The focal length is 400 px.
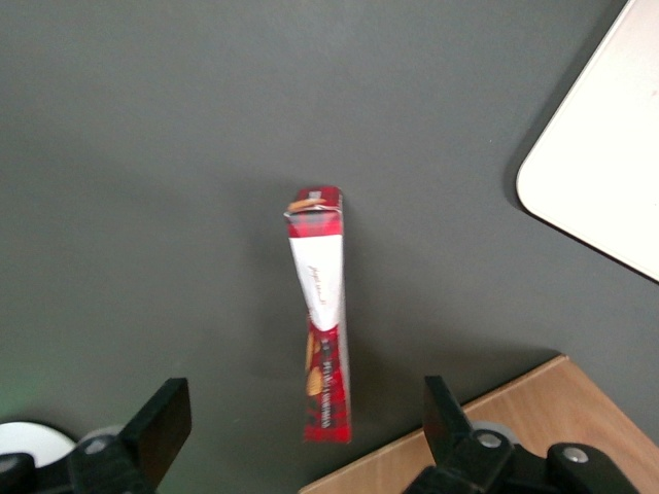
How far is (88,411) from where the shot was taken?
1.559 feet

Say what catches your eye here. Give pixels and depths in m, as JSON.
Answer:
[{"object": "tray", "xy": [609, 175], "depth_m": 0.363}, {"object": "box", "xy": [322, 320], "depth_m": 0.305}]

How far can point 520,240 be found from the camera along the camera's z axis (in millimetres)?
385

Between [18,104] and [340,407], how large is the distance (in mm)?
398

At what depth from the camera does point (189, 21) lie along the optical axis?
1.102ft

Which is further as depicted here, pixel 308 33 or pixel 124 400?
pixel 124 400

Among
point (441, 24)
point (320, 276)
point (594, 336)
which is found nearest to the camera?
point (320, 276)

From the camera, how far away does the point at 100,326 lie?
43.7 cm

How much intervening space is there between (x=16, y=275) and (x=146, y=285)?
13.9 cm

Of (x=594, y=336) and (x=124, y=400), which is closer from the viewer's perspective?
(x=594, y=336)

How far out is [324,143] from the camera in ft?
1.198

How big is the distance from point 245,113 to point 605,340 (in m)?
0.425

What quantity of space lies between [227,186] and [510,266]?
287mm

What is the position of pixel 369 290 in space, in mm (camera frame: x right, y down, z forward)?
(38, 39, 411)

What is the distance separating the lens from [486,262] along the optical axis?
0.395 metres

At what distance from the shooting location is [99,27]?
340 millimetres

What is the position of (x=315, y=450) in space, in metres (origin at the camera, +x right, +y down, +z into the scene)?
(-0.020, 0.239, 0.481)

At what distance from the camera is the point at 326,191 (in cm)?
35.2
